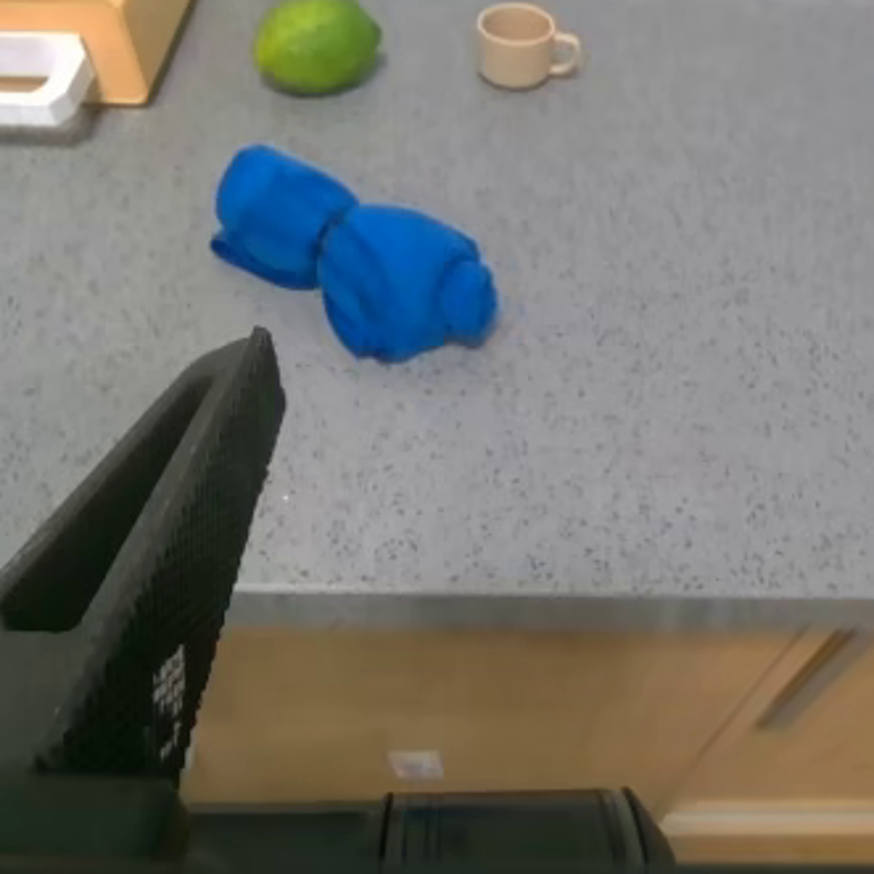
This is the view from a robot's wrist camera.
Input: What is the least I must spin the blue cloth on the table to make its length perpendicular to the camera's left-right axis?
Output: around 49°
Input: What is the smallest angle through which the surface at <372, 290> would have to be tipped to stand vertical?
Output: around 40°
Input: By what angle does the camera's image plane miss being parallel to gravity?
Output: around 55°
